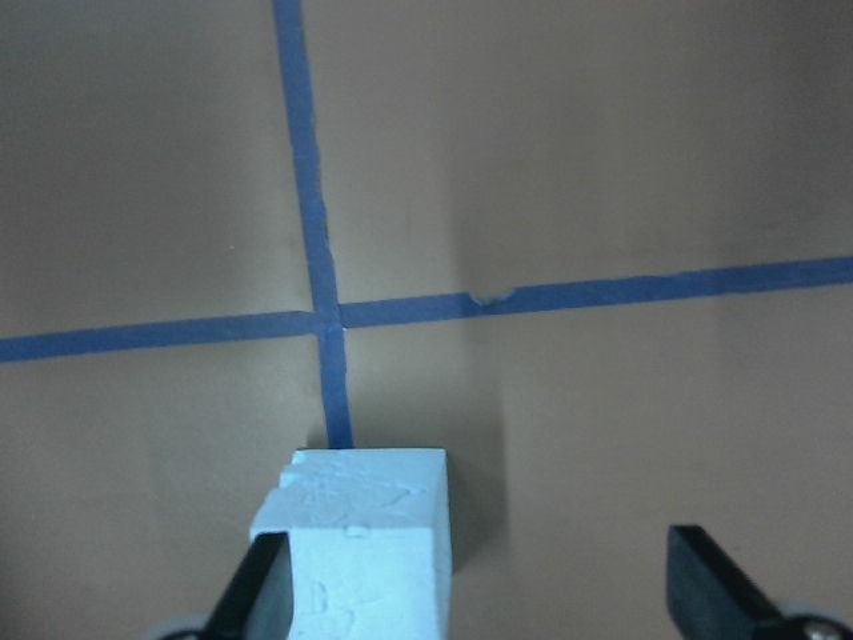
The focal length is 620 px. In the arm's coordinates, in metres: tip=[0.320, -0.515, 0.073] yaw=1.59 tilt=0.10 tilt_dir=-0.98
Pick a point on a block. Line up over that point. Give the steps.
Block: at (363, 512)
Spot straight below the gripper: (477, 433)
Gap right in the picture ≈ -0.036 m
Gap up in the picture ≈ -0.009 m
Picture right, in the arm's axes = (cos(yaw), sin(yaw)) = (cos(1.59), sin(1.59)) = (-0.019, 1.000)
Picture up, in the arm's axes = (-sin(yaw), cos(yaw)) = (-1.000, -0.019)
Move = gap right × picture right + gap up × picture up = -0.036 × (-0.019, 1.000) + (-0.009) × (-1.000, -0.019) = (0.010, -0.036) m
New position = tip + move = (0.320, -0.515) + (0.010, -0.036) = (0.330, -0.551) m
Length of the move = √(0.010² + (-0.036)²) = 0.037 m
Lined up already (within 0.02 m)? 0.037 ≥ 0.02, so no
